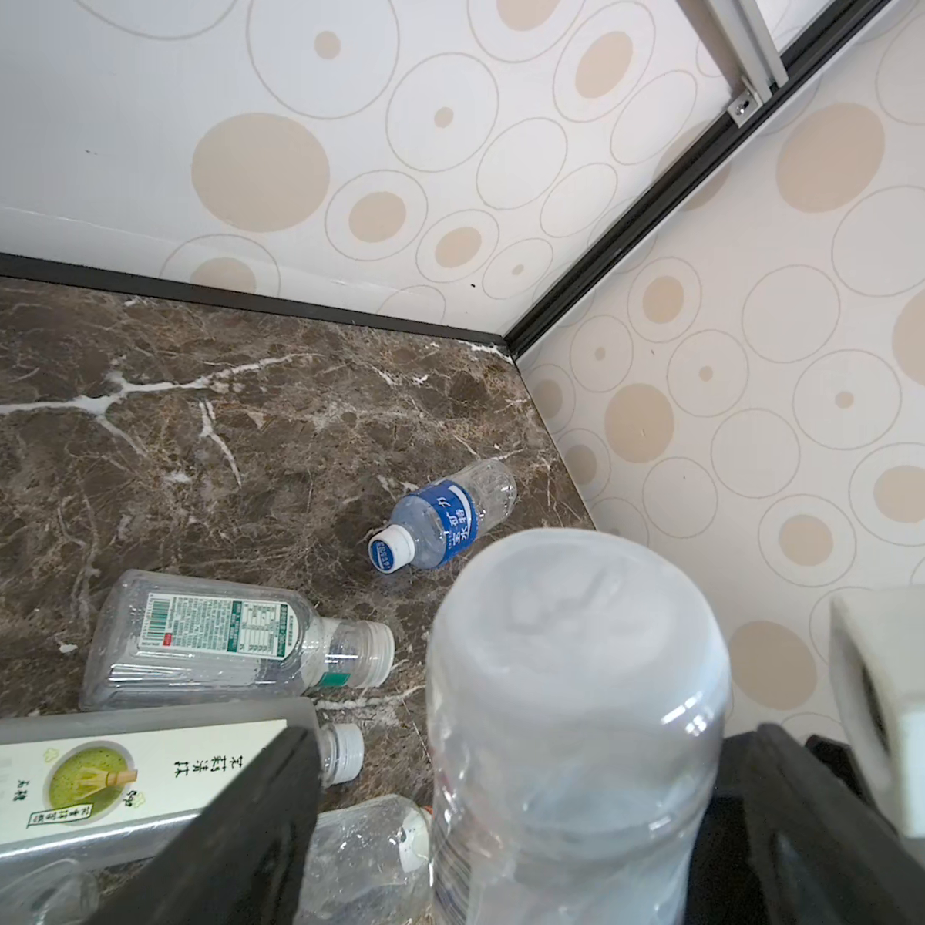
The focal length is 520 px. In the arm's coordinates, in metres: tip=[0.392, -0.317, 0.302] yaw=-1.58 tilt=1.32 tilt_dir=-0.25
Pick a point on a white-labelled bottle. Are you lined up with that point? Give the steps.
White-labelled bottle: pixel (193, 640)
Where the gripper would land if lowered vertically: (109, 910)
Error right in the picture ≈ -0.023 m, after correcting for the viewing angle (in raw pixels, the point is right of the landing spot)
Error up in the picture ≈ 0.097 m
Picture right, in the arm's axes = (cos(yaw), sin(yaw)) = (cos(-1.58), sin(-1.58)) = (-0.009, -1.000)
Picture up, in the arm's axes = (-sin(yaw), cos(yaw)) = (1.000, -0.009)
Move = error right * picture right + error up * picture up = -0.023 * (-0.009, -1.000) + 0.097 * (1.000, -0.009) = (0.097, 0.022) m
Goal = tip + move = (0.392, -0.317) + (0.097, 0.022) = (0.489, -0.295) m
Distance to move = sqrt(0.097^2 + 0.022^2) = 0.099 m
Lined up (within 0.02 m)? 0.099 >= 0.02, so no
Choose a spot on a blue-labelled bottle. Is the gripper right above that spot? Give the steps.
Blue-labelled bottle: pixel (445, 515)
Where the gripper would land if lowered vertically: (109, 910)
Error right in the picture ≈ 0.112 m
Error up in the picture ≈ 0.238 m
Picture right, in the arm's axes = (cos(yaw), sin(yaw)) = (cos(-1.58), sin(-1.58)) = (-0.009, -1.000)
Picture up, in the arm's axes = (-sin(yaw), cos(yaw)) = (1.000, -0.009)
Move = error right * picture right + error up * picture up = 0.112 * (-0.009, -1.000) + 0.238 * (1.000, -0.009) = (0.237, -0.114) m
Goal = tip + move = (0.392, -0.317) + (0.237, -0.114) = (0.629, -0.431) m
Distance to move = sqrt(0.237^2 + (-0.114)^2) = 0.263 m
Lined up (within 0.02 m)? 0.263 >= 0.02, so no
